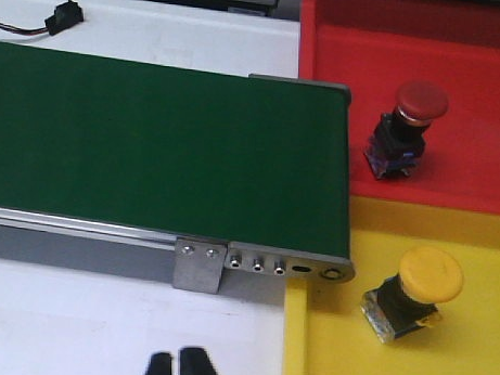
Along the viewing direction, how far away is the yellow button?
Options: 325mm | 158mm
325mm
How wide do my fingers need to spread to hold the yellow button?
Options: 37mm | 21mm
37mm
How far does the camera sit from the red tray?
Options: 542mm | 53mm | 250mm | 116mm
542mm
